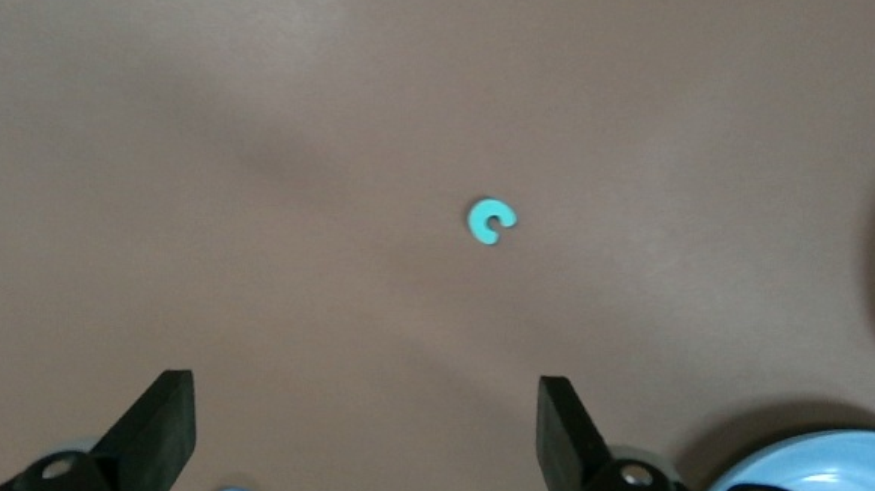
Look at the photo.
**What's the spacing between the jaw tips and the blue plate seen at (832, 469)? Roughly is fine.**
Approximately 34 cm.

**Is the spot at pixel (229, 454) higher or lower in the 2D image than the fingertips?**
Lower.

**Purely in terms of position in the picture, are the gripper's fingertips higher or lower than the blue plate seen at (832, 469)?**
Higher.

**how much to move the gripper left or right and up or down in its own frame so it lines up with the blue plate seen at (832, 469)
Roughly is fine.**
Right 26 cm and down 12 cm.

